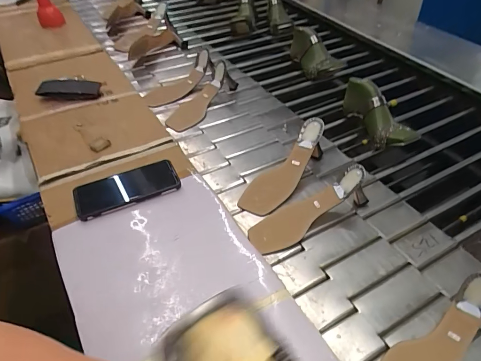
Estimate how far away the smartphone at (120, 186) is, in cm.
57.2
